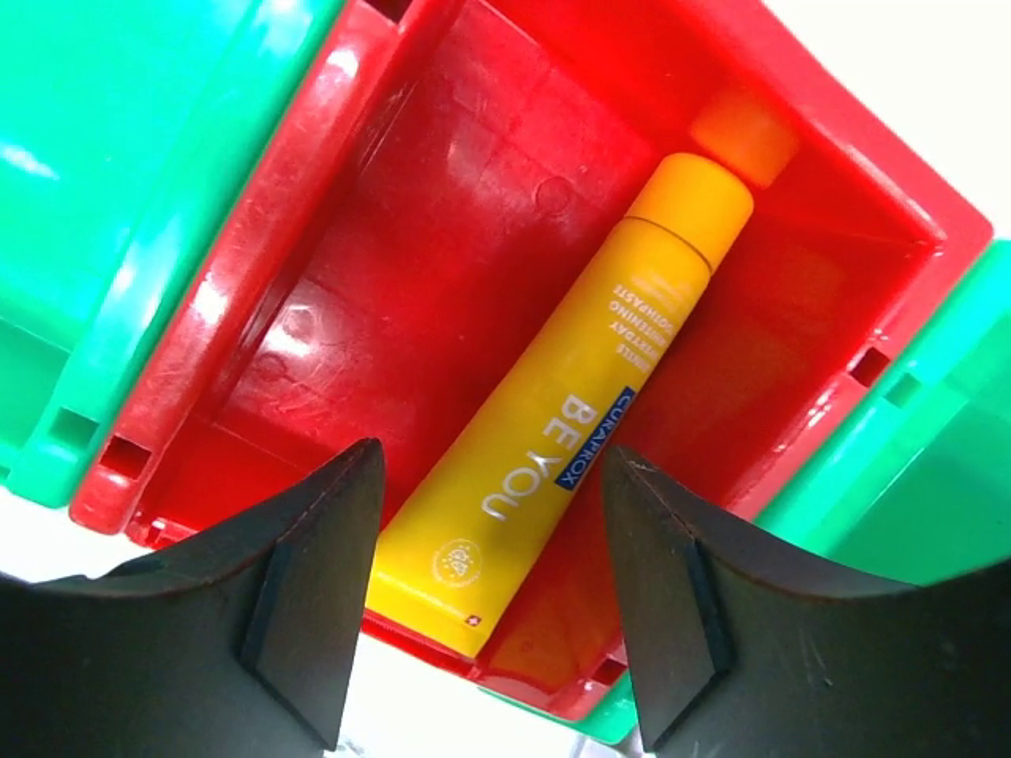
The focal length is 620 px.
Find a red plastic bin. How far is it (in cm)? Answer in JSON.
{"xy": [462, 150], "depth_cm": 17.0}
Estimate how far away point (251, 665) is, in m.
0.070
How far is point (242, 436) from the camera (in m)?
0.187
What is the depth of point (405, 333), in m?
0.185
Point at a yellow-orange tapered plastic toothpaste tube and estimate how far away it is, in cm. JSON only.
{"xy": [458, 551], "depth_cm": 16.6}
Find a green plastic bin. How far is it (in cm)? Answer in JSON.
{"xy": [142, 106], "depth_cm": 15.6}
